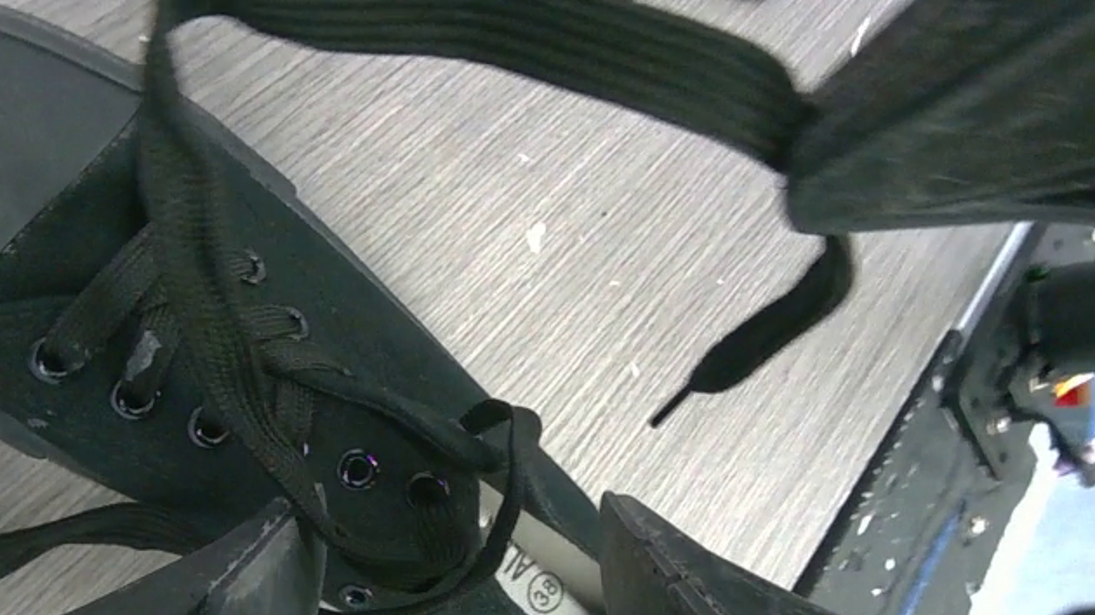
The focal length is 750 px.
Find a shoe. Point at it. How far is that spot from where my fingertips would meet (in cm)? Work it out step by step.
Where the fingertips would meet: at (456, 506), depth ≈ 14.9 cm
Shoe: at (65, 247), depth ≈ 14.7 cm
Forward = object depth − fingertip depth = 14.7 − 14.9 = -0.2 cm
Right of the fingertips ≈ -7.7 cm
Down from the fingertips ≈ -5.1 cm
Total distance = √(forward² + right² + down²) = √((-0.2)² + (-7.7)² + (-5.1)²) = 9.2 cm
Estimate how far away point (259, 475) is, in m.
0.16
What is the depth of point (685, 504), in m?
0.29
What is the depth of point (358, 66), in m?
0.23
